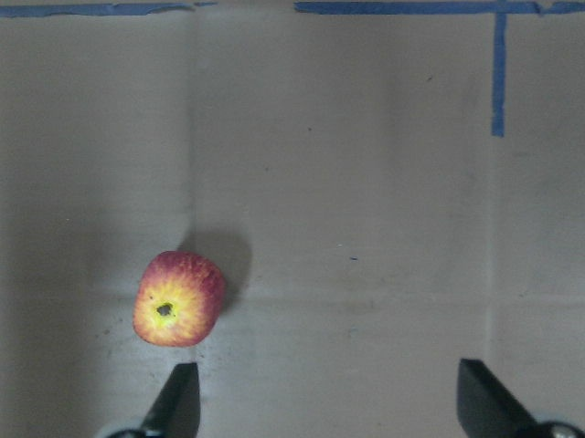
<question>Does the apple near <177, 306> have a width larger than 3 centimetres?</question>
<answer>yep</answer>
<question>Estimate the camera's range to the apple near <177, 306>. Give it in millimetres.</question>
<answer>293</answer>
